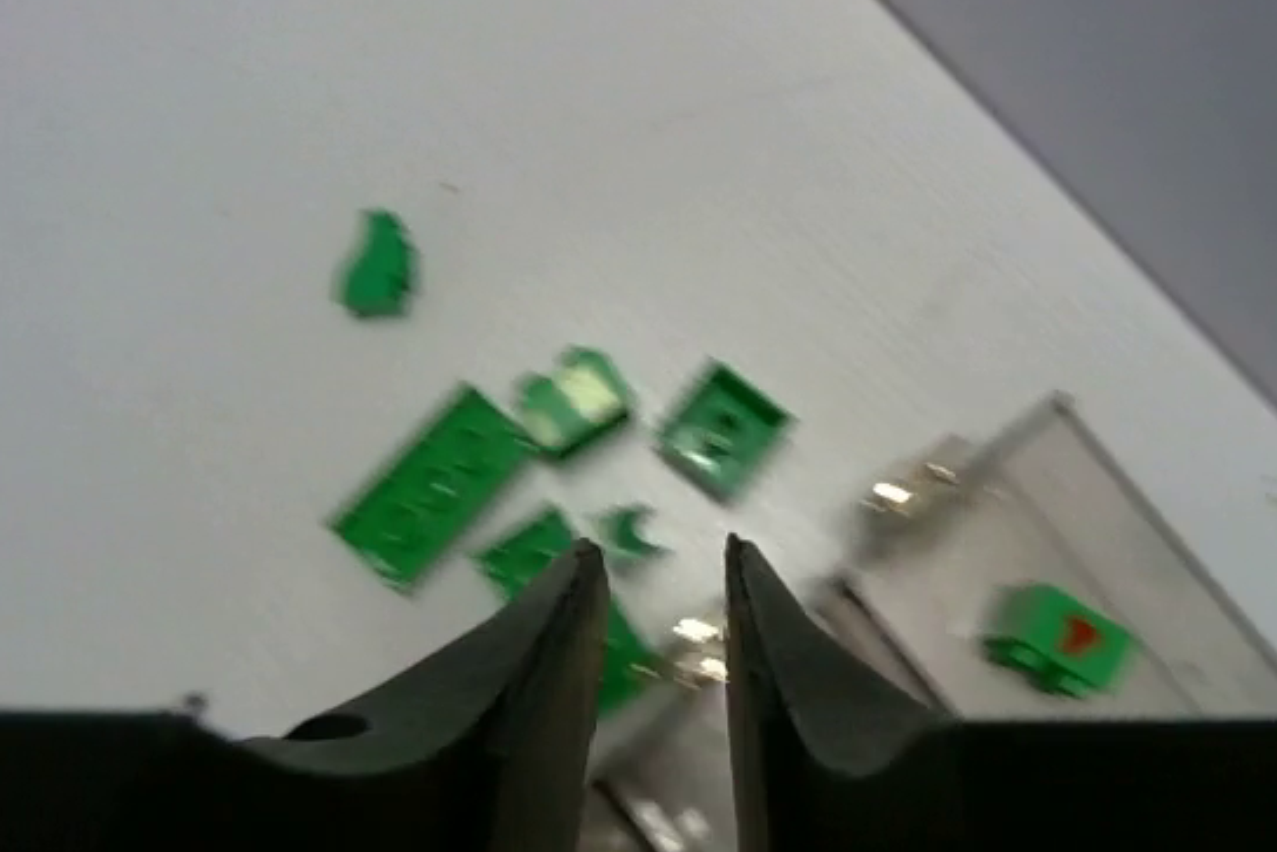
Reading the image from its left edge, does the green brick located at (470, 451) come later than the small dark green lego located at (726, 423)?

no

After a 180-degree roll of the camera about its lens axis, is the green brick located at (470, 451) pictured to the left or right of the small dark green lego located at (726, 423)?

right

